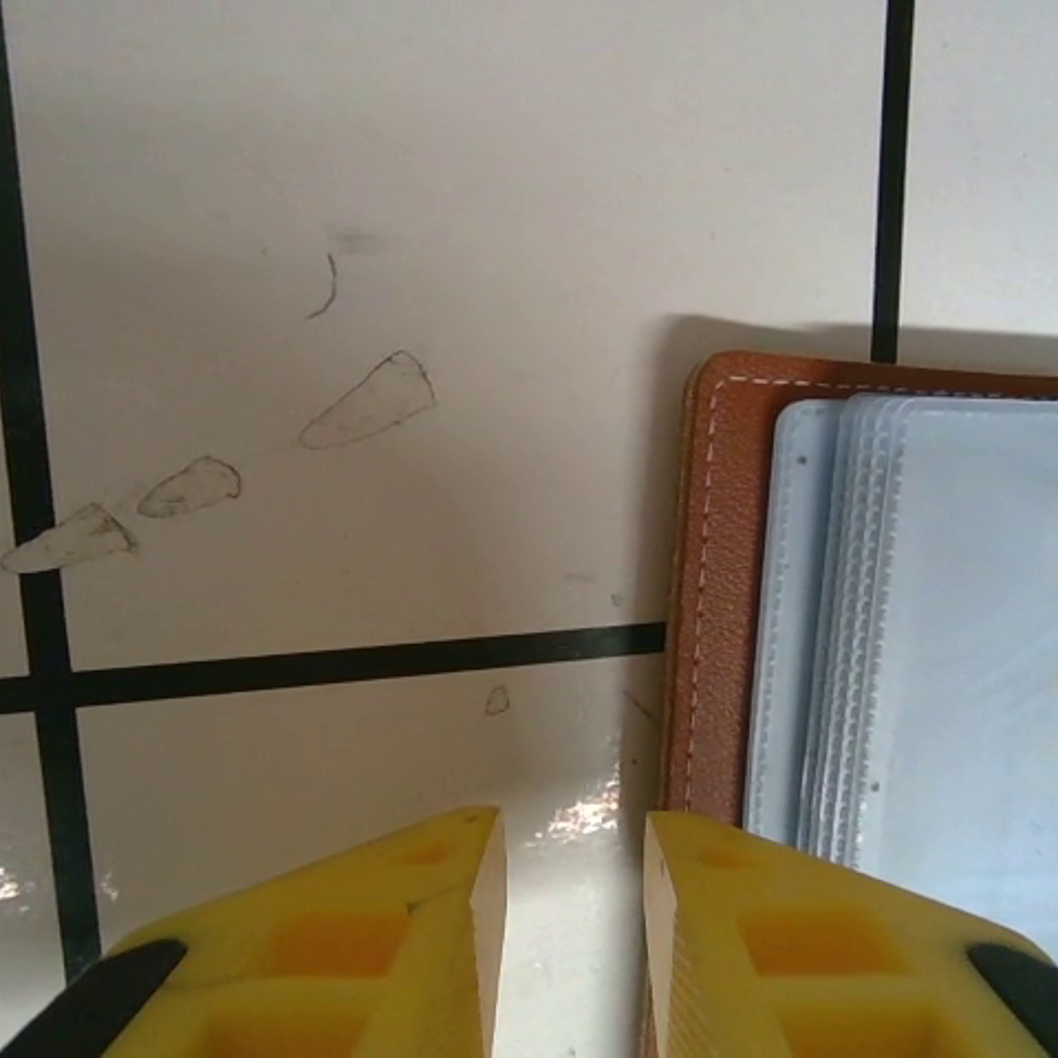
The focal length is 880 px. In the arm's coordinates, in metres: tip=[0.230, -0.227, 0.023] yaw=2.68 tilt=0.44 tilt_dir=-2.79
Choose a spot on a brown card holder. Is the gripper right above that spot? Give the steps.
Brown card holder: pixel (739, 391)
Spot straight below the gripper: (535, 790)
Gap right in the image ≈ 0.022 m
Gap up in the image ≈ 0.049 m
Image right, in the arm's axes = (cos(yaw), sin(yaw)) = (cos(2.68), sin(2.68)) = (-0.895, 0.445)
Image up, in the arm's axes = (-sin(yaw), cos(yaw)) = (-0.445, -0.895)
Move = gap right × image right + gap up × image up = 0.022 × (-0.895, 0.445) + 0.049 × (-0.445, -0.895) = (-0.041, -0.034) m
Goal = tip + move = (0.230, -0.227) + (-0.041, -0.034) = (0.189, -0.261) m
Distance to move = √((-0.041)² + (-0.034)²) = 0.053 m
Lined up (within 0.02 m)? 0.053 ≥ 0.02, so no
